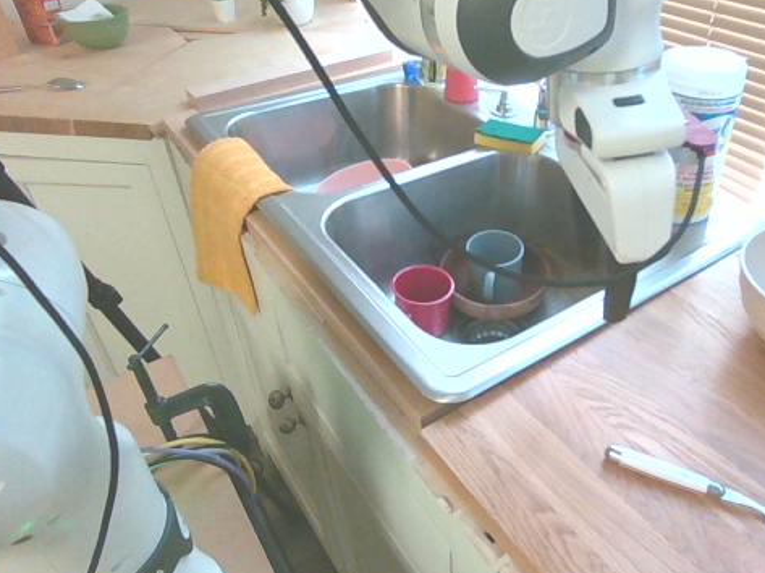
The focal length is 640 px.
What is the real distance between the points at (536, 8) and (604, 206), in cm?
16.3
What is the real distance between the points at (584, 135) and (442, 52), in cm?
11.1
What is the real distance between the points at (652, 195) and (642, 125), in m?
0.047
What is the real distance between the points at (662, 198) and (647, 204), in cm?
1.1
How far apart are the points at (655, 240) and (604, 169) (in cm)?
6.3
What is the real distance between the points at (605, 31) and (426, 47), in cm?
11.9
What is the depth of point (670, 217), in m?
0.439
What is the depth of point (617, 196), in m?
0.428
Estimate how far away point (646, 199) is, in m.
0.431
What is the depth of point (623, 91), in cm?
43.8
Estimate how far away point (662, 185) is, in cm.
42.9
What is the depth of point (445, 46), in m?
0.397
